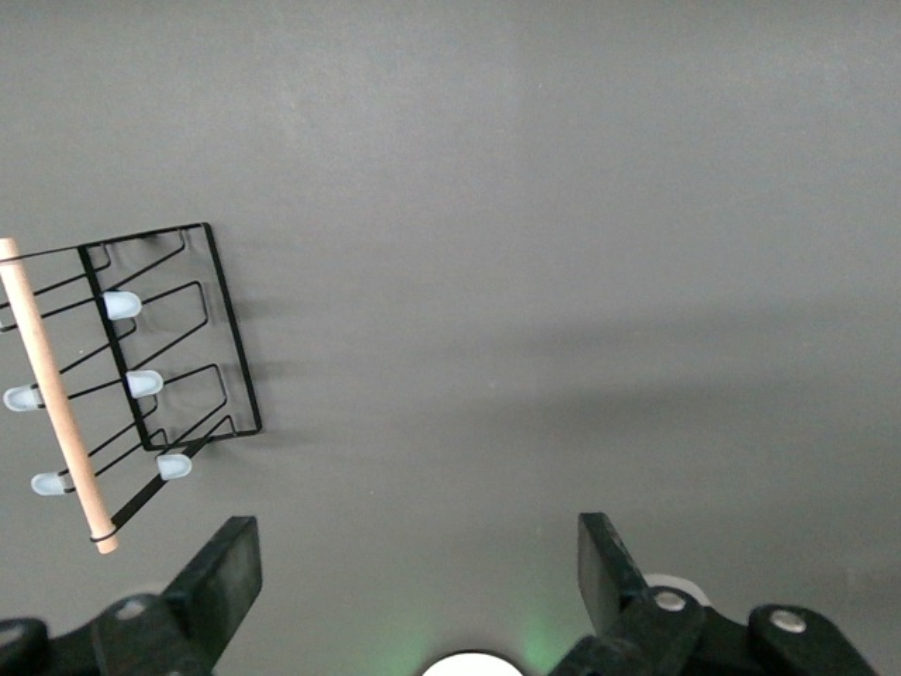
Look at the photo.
In the wrist camera image, does the gripper need to move up or down to point straight at the rod at <20, 296>? Tell me briefly.
Answer: Up, toward the rod at <20, 296>.
Left or right of the gripper: the rod at <20, 296>? Tell me briefly.
Answer: Confirmed: left.
How far away from the viewer does the rod at <20, 296> sit? Tell me briefly.
Answer: 37.9 cm or so.
